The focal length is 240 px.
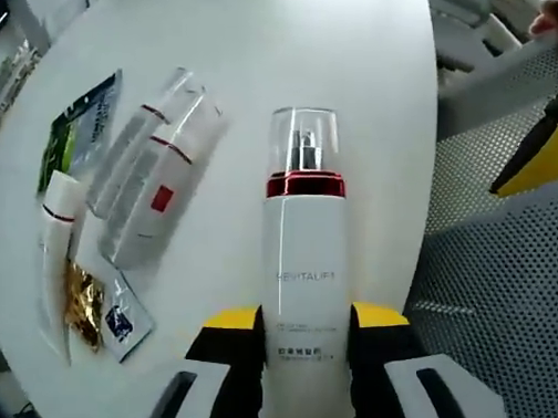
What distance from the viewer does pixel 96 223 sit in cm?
15.0

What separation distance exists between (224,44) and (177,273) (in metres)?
0.204

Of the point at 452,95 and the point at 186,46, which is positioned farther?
the point at 186,46

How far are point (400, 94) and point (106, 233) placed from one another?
0.233 m

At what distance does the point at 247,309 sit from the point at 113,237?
0.095m

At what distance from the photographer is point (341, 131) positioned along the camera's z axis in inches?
5.82

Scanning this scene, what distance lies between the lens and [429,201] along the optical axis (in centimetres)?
13.1

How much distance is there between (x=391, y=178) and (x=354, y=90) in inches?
2.96

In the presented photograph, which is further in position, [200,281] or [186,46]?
[186,46]

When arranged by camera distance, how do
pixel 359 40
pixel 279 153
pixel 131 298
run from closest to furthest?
pixel 279 153
pixel 131 298
pixel 359 40

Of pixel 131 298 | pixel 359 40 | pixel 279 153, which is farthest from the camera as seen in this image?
pixel 359 40

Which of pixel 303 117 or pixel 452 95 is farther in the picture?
pixel 452 95

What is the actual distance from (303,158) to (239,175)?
53 millimetres

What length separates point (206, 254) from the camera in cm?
13.7

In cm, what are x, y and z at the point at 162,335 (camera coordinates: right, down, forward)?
(-8.0, 8.5, 12.7)

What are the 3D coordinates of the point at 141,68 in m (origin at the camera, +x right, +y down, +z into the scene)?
(-0.155, -0.152, 0.189)

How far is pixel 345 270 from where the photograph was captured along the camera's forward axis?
0.321ft

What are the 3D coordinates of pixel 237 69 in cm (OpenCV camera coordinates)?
(-3.7, -11.7, 17.0)

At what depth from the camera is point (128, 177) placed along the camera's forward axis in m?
0.125

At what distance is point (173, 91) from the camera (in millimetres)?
142

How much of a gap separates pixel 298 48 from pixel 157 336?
0.253 m

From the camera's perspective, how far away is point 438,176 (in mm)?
137

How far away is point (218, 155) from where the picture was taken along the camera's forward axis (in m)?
0.152
